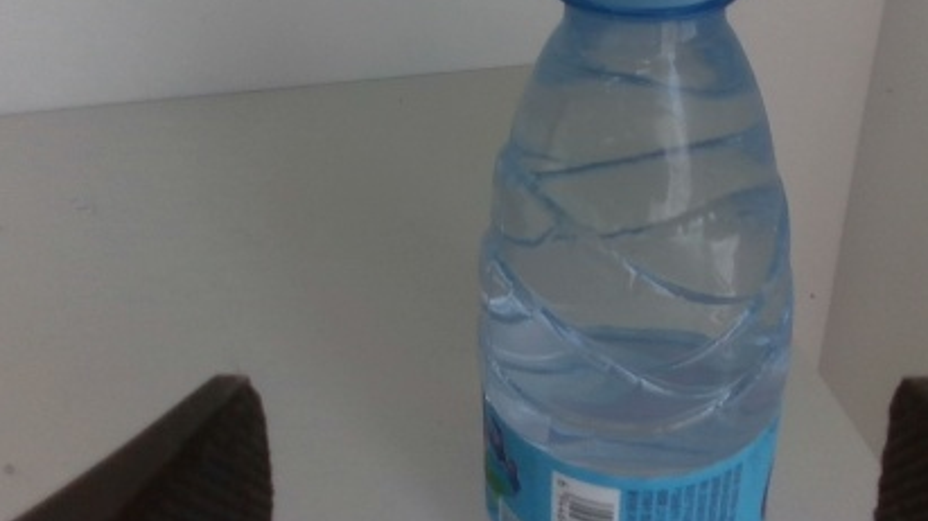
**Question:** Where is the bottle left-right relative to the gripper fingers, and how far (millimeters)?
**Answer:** 14 mm to the right

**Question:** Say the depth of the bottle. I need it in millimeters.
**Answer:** 186 mm

